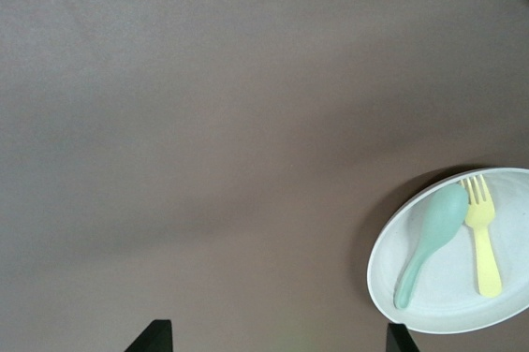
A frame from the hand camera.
(1) What side-to-side motion aligns the claw with the spoon located at (448, 206)? In cm, please.
Solution: 13.4 centimetres to the right.
(2) What forward advance puts the fingertips level with the fork located at (481, 209)? In cm, please.
Solution: 15.7 centimetres.
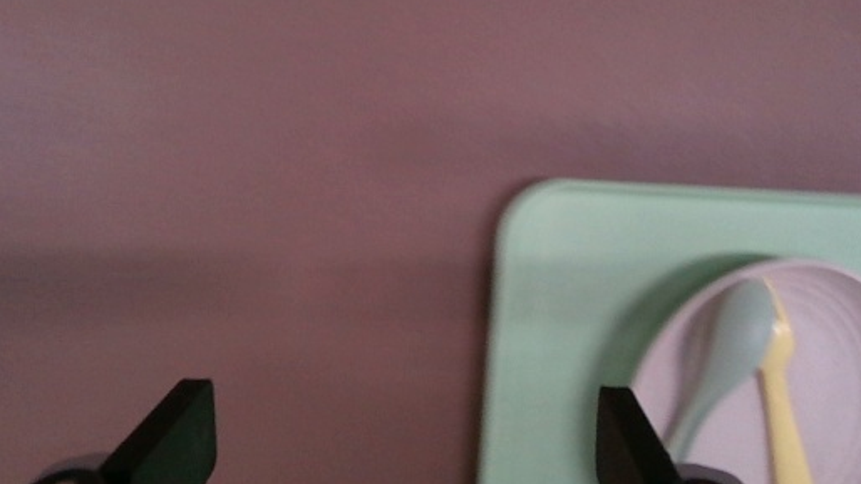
(3) What side-to-side motion aligns the claw with the spoon located at (746, 319)? In cm, please.
Solution: 18.0 centimetres to the right.
(4) What forward advance puts the fingertips level with the spoon located at (746, 319)? In cm, please.
Solution: 20.1 centimetres.
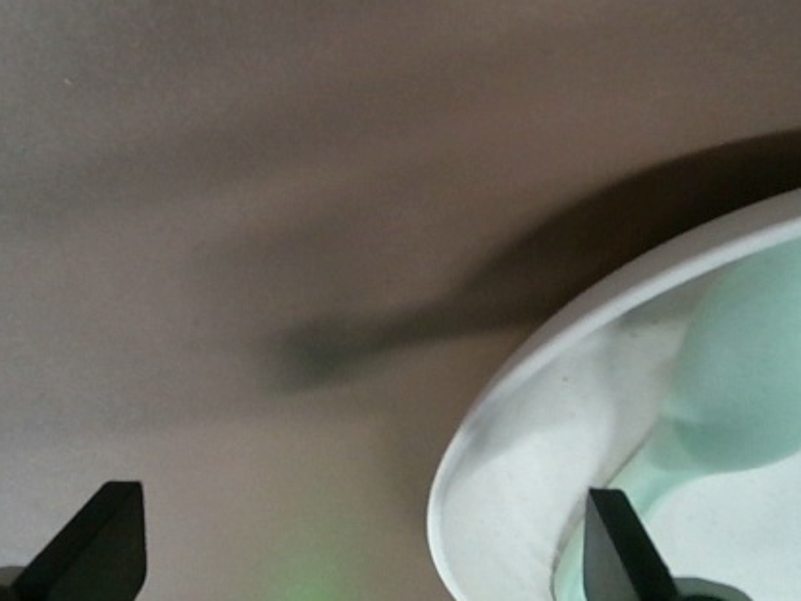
(5) What side-to-side motion aligns the claw with the plate located at (780, 532)? In cm, please.
Solution: 11.4 centimetres to the right.
(6) What forward advance puts the fingertips level with the plate located at (780, 532)? In cm, please.
Solution: 4.3 centimetres.
